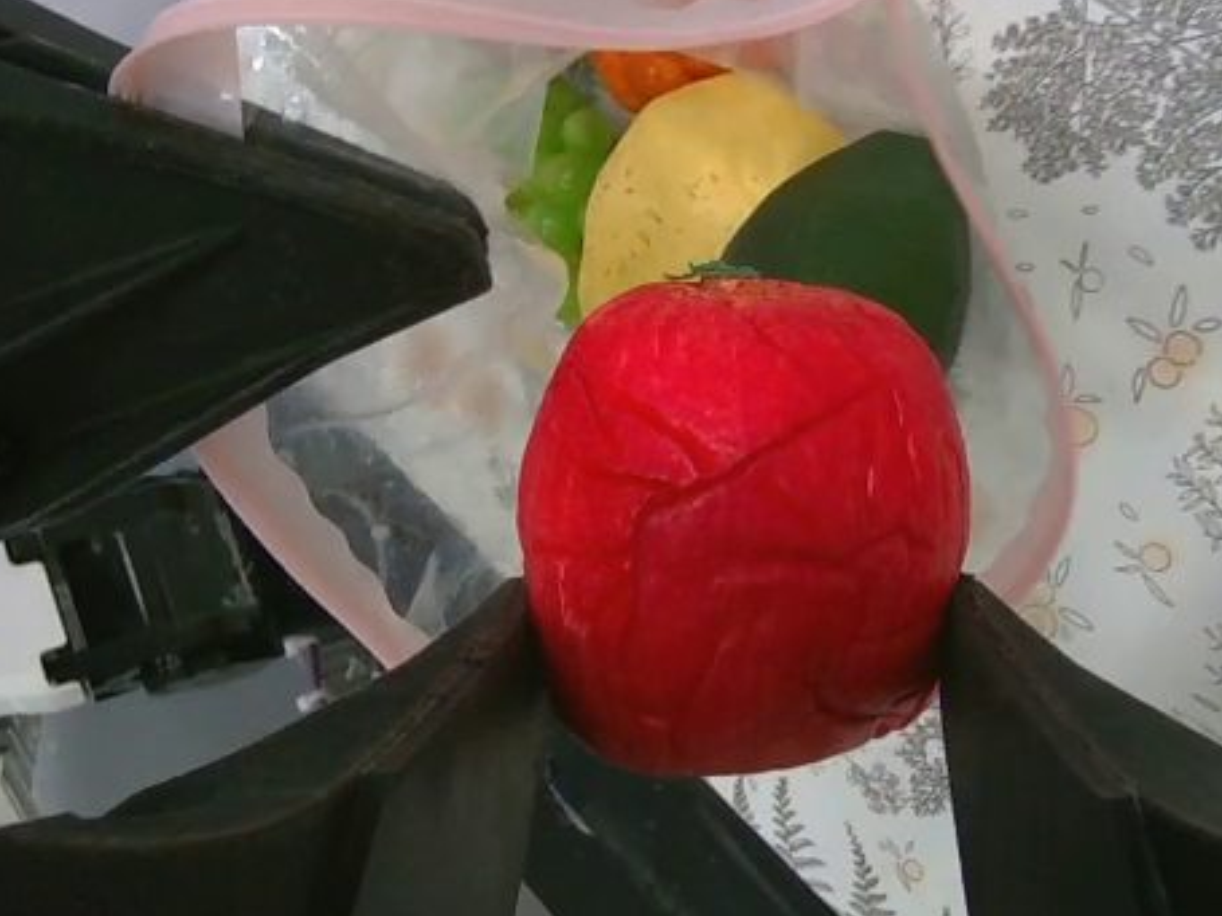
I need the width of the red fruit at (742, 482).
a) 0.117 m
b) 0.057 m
b)
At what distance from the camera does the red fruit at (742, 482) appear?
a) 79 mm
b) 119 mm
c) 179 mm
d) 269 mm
b)
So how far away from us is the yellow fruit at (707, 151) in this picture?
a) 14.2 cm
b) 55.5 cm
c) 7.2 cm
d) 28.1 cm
d)
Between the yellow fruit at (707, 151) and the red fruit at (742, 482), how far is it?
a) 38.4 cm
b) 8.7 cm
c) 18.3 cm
c)
